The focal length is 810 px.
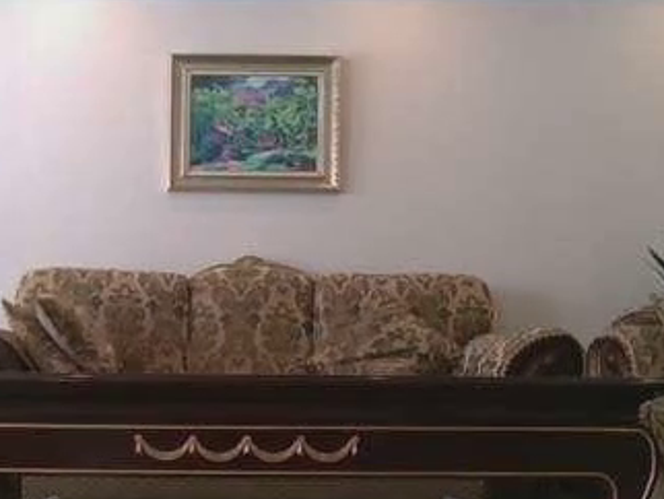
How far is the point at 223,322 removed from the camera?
11.137 feet

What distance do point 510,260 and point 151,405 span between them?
2635mm

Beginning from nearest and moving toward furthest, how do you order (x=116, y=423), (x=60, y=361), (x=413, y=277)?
(x=116, y=423) < (x=60, y=361) < (x=413, y=277)

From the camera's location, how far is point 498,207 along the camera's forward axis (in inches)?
155.92

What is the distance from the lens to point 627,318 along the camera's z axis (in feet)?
9.022

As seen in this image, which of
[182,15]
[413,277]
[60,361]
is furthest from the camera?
[182,15]

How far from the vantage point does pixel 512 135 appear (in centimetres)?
402.6

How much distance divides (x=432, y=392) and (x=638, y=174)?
278.3 cm

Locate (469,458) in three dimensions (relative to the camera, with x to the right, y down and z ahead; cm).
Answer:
(27.5, 42.6, 165.7)

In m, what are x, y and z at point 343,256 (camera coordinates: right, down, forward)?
(0.043, 0.039, 3.828)

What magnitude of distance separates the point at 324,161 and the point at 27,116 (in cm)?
141.8

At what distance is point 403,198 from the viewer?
390.9 centimetres

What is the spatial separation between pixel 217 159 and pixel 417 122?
960 mm

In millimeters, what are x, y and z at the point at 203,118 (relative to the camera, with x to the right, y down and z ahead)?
(-613, -614, 3832)

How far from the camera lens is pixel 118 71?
150.49 inches

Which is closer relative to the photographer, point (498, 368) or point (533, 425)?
point (533, 425)

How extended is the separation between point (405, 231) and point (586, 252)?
33.55 inches

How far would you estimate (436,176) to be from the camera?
3.947 metres

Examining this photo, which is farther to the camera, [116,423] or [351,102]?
[351,102]

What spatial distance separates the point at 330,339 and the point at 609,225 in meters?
1.506

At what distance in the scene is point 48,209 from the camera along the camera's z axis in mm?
3675

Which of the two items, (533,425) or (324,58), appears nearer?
(533,425)

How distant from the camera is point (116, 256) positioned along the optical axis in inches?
145.09
